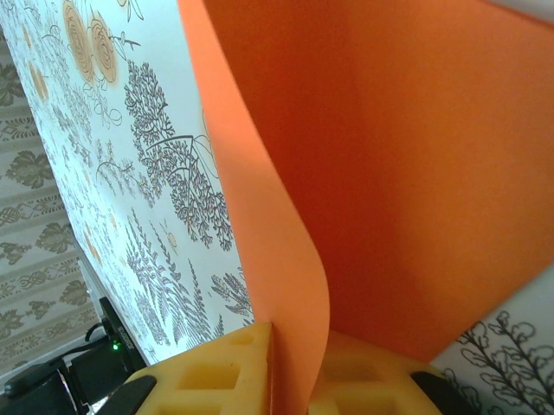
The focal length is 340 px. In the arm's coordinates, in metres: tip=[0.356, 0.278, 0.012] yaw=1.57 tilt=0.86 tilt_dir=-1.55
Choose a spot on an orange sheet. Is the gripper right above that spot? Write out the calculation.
Orange sheet: pixel (401, 114)
Where the gripper would land: (299, 324)
Gap right in the picture ≈ 0.023 m
Gap up in the picture ≈ 0.062 m
Picture right, in the arm's axes = (cos(yaw), sin(yaw)) = (cos(1.57), sin(1.57)) = (0.001, 1.000)
Picture up, in the arm's axes = (-sin(yaw), cos(yaw)) = (-1.000, 0.001)
Move = gap right × picture right + gap up × picture up = 0.023 × (0.001, 1.000) + 0.062 × (-1.000, 0.001) = (-0.062, 0.023) m
Goal = tip + move = (0.356, 0.278) + (-0.062, 0.023) = (0.294, 0.301) m
Length of the move = √((-0.062)² + 0.023²) = 0.066 m
Lined up (within 0.02 m)? 0.066 ≥ 0.02, so no
